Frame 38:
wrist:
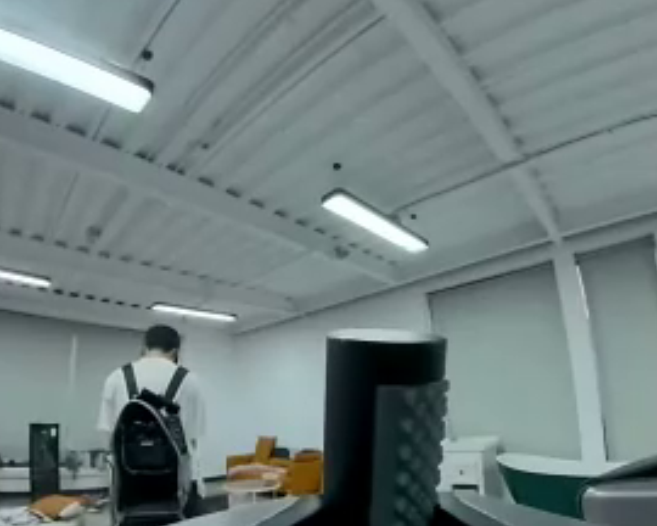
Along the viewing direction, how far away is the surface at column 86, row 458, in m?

Roughly 4.47 metres.

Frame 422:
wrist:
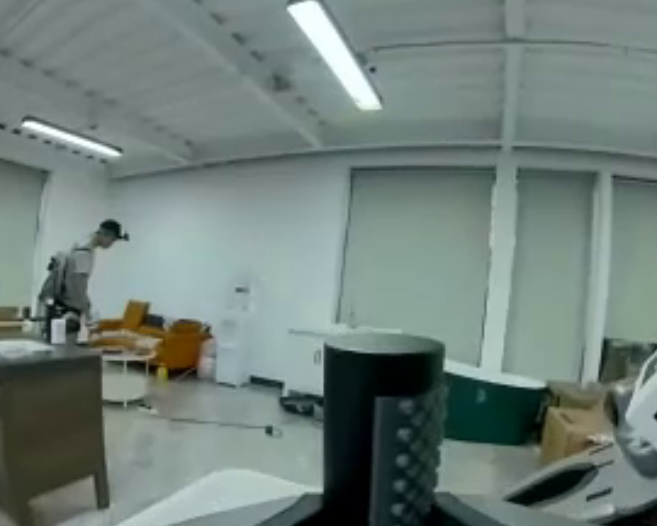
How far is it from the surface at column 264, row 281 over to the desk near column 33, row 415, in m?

Roughly 3.15 metres.

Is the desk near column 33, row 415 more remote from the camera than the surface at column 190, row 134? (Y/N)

N.

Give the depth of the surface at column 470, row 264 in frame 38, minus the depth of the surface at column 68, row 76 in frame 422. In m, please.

0.98 metres.

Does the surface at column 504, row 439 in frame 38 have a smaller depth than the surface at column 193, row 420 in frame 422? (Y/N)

N.

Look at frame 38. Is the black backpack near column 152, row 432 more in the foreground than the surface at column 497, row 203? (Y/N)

Y.

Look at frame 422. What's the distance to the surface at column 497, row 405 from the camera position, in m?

Roughly 2.58 metres.

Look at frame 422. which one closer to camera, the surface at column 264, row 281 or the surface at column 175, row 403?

The surface at column 175, row 403.

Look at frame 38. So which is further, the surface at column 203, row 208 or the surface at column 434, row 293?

The surface at column 434, row 293.

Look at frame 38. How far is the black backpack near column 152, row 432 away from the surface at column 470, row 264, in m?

Roughly 3.60 metres.

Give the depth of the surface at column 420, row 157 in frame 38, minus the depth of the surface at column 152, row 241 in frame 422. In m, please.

-2.45 metres.

